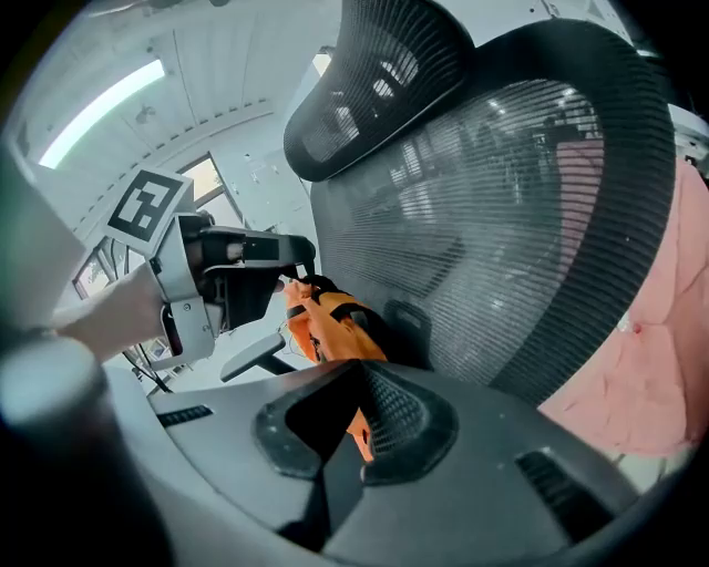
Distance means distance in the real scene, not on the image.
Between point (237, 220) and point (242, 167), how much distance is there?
105.9 cm

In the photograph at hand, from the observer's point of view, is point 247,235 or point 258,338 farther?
point 258,338

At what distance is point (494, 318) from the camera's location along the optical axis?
0.129 meters

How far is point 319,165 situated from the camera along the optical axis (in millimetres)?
269

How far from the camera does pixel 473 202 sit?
0.121 meters

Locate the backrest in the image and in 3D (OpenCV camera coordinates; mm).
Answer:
(500, 220), at (114, -46, 108)

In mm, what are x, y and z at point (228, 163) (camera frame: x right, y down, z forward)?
(-2045, -1813, 1925)

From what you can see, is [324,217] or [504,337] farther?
[324,217]

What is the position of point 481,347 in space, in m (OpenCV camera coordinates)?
(0.128, 0.072, 0.145)

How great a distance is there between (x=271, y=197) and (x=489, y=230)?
254.2 centimetres

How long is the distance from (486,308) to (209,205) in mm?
3484

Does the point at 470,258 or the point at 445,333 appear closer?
the point at 470,258

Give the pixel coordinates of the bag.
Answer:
(331, 327)

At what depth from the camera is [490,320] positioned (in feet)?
0.437

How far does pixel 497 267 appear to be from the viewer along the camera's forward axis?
11.8 cm

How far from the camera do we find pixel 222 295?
5.71 inches

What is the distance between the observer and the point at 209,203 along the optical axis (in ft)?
6.859

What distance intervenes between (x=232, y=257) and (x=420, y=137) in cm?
21.3

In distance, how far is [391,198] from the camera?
200mm
